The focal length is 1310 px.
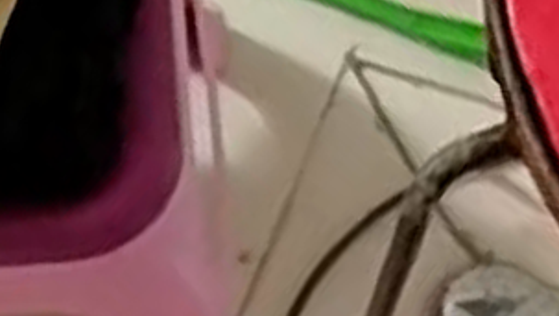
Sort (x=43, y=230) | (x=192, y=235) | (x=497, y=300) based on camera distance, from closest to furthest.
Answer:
(x=43, y=230), (x=192, y=235), (x=497, y=300)

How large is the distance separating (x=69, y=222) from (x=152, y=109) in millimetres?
50

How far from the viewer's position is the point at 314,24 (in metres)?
0.81

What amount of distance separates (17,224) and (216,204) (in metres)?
0.25

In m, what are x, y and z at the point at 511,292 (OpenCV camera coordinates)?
(0.126, 0.074, 0.730)

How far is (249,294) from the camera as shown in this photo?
0.74 meters

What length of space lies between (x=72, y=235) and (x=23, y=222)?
0.02m

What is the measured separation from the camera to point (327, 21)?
0.81 m

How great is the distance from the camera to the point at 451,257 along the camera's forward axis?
2.441 feet

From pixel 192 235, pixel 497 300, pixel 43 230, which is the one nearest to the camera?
pixel 43 230

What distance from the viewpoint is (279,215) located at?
29.86 inches

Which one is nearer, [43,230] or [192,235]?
[43,230]

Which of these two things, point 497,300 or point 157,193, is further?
point 497,300

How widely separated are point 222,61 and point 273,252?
12.5 cm

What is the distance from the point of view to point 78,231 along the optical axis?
46.3 centimetres

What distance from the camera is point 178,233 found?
0.52 metres

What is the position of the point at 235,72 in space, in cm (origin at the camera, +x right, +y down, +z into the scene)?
(-2.7, -5.1, 79.6)

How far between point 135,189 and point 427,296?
303 mm

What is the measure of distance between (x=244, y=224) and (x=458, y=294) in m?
0.13

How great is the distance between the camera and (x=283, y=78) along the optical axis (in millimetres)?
799

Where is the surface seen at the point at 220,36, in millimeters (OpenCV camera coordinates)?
(-36, -74, 800)

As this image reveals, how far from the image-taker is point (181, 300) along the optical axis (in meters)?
0.54
